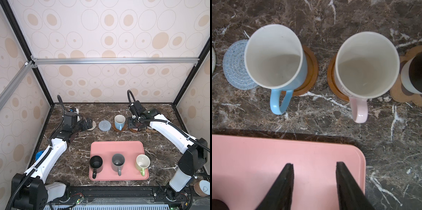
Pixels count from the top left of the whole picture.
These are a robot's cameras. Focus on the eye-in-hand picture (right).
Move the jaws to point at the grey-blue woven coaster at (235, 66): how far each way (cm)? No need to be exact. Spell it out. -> Left: eighteen centimetres, up: two centimetres.
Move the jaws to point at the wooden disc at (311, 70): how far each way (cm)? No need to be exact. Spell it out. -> Left: zero centimetres, up: two centimetres.
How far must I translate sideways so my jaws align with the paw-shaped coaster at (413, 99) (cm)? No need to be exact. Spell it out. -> Right: twenty-one centimetres.
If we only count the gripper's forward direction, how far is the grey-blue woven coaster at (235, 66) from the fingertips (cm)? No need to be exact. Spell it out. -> Twenty-three centimetres.
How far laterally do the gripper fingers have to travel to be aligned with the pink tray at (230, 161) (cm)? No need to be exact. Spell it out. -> Left: nineteen centimetres.
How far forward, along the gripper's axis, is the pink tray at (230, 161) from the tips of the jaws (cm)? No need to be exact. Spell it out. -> Thirteen centimetres.
